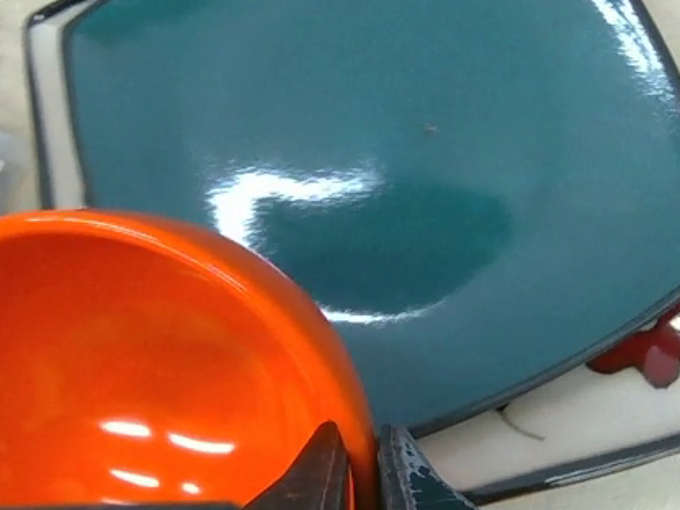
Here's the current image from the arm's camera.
When the surface at (239, 373) and the surface at (102, 44) are compared by distance to the camera, the closer is the surface at (239, 373).
The range from the camera to the surface at (2, 156) is 0.293 metres.
Measured from the camera, the surface at (455, 365) is 0.206 metres away.
From the lens, the surface at (331, 62) is about 0.235 metres away.
As the crow flies, the surface at (2, 156) to the surface at (455, 365) is 0.204 metres.
